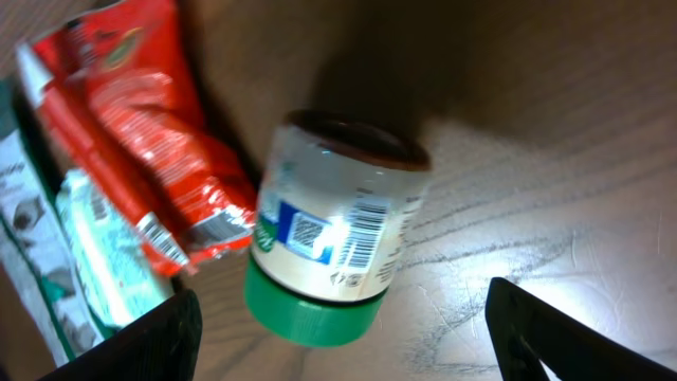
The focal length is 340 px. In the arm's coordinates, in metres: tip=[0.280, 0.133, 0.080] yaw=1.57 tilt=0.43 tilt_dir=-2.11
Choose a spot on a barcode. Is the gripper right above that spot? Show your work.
Barcode: pixel (367, 213)
Where the gripper would land: (369, 266)
Error right in the image ≈ 0.000 m
Error up in the image ≈ 0.022 m
Image right, in the arm's axes = (cos(yaw), sin(yaw)) = (cos(1.57), sin(1.57)) = (0.001, 1.000)
Image up, in the arm's axes = (-sin(yaw), cos(yaw)) = (-1.000, 0.001)
Move = error right × image right + error up × image up = 0.000 × (0.001, 1.000) + 0.022 × (-1.000, 0.001) = (-0.022, 0.000) m
Goal = tip + move = (0.280, 0.133) + (-0.022, 0.000) = (0.258, 0.133) m
Length of the move = √((-0.022)² + 0.000²) = 0.022 m
Lined up (within 0.02 m)? 0.022 ≥ 0.02, so no
